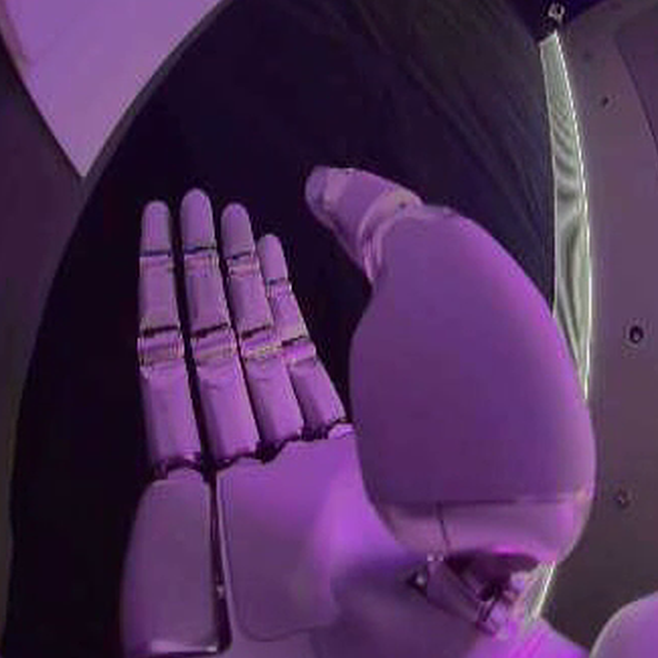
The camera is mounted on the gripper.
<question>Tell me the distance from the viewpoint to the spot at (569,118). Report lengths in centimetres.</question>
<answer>133.3 cm.</answer>
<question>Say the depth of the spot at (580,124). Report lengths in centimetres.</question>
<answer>126.1 cm.</answer>
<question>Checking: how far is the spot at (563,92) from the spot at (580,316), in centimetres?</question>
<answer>159.9 cm.</answer>
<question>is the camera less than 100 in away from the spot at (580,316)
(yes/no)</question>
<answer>Yes.</answer>
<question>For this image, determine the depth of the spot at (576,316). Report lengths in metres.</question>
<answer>1.323 m.</answer>
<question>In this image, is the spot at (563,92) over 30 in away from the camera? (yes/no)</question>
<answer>Yes.</answer>
